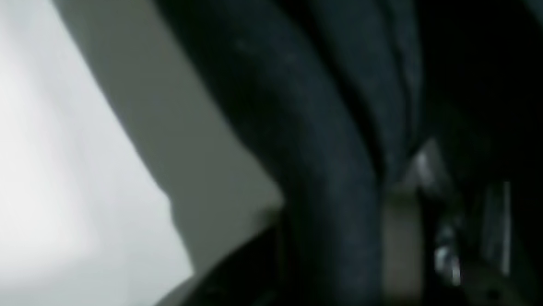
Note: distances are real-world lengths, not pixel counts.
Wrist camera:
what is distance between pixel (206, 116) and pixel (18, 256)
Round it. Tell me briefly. 5 centimeters
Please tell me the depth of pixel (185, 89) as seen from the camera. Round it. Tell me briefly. 12 centimeters or so.
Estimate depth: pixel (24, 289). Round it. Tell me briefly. 11 centimeters or so.
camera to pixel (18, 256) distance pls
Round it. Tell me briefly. Around 11 centimeters.
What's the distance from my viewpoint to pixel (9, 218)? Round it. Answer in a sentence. It's 11 centimeters away.
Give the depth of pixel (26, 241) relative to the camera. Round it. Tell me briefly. 11 centimeters, roughly.
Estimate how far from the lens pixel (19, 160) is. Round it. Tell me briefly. About 11 centimeters.
